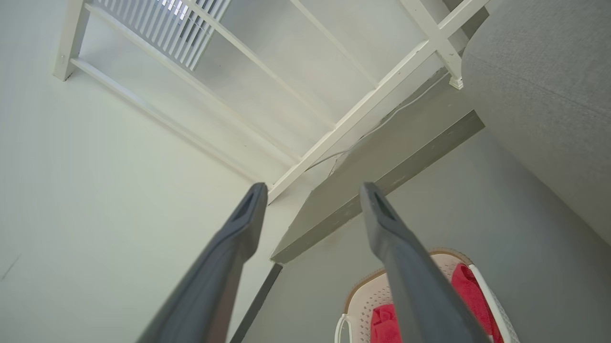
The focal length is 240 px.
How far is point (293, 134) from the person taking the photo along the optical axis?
1110 millimetres

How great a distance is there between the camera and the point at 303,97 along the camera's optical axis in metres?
0.784

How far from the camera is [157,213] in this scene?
34.45 inches

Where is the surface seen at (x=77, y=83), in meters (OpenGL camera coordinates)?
(-0.789, 0.306, -0.774)

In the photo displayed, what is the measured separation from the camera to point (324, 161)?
117.0 centimetres

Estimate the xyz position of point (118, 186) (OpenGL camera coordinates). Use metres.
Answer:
(-0.668, -0.053, -0.820)

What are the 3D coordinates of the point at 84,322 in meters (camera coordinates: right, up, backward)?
(-0.766, -0.526, -0.767)

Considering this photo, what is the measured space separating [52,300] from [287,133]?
104.4cm

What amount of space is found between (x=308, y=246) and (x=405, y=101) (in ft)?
2.357

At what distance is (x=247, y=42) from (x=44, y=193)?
2.862 feet

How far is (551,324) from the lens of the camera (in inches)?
13.34

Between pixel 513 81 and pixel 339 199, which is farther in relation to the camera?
pixel 339 199

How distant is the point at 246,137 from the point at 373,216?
98.7cm

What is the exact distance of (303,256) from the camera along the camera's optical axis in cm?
100.6

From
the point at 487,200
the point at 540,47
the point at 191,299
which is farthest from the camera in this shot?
the point at 487,200

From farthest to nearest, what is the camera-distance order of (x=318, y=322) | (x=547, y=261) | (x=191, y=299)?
1. (x=318, y=322)
2. (x=547, y=261)
3. (x=191, y=299)

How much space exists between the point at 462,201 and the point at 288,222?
729mm

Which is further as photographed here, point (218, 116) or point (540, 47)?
point (218, 116)

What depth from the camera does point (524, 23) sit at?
11.15 inches

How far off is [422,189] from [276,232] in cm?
66.0

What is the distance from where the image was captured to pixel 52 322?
72.1 cm

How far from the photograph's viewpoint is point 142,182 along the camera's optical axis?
2.801ft

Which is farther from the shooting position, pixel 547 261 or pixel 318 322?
pixel 318 322
